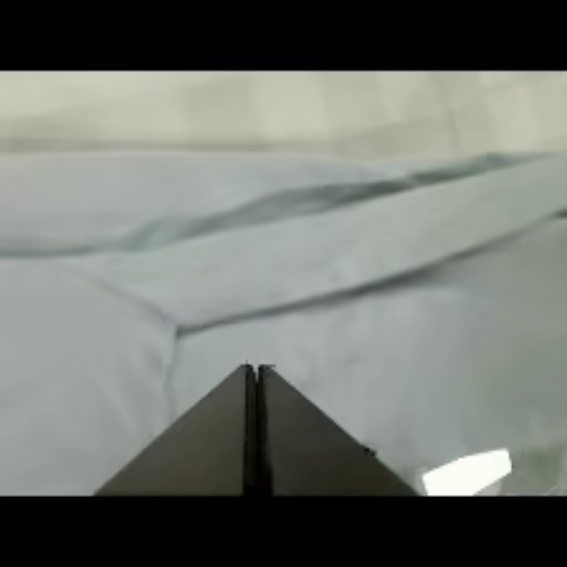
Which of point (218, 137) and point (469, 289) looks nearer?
point (218, 137)

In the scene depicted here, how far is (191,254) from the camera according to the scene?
0.28 m

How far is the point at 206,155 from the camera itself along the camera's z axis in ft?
0.94

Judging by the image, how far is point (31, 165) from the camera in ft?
0.83

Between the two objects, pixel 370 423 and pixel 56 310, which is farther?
pixel 370 423

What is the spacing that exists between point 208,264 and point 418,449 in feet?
0.55

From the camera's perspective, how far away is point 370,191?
332 mm

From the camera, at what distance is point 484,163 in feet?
1.22

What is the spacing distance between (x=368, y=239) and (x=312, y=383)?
84 millimetres

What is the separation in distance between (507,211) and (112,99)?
248 millimetres

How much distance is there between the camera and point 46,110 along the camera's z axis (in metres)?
0.26

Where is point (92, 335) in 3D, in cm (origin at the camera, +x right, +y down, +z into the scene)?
(-7.4, 1.8, 26.2)

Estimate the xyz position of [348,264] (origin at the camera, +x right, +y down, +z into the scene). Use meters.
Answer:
(0.045, -0.015, 0.324)

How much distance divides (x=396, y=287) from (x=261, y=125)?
116 millimetres

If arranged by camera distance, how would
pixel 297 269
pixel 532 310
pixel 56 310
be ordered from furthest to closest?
pixel 532 310, pixel 297 269, pixel 56 310

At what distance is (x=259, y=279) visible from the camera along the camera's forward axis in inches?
11.80

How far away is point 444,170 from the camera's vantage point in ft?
1.17

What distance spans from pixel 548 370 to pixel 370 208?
0.561ft

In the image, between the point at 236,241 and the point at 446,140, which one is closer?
the point at 236,241

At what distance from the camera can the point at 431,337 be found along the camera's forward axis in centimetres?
35.2

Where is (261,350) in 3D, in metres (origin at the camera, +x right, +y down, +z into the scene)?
(-0.001, 0.028, 0.300)

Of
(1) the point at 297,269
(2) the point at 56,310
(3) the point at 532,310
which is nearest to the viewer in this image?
(2) the point at 56,310

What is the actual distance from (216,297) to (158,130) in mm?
81
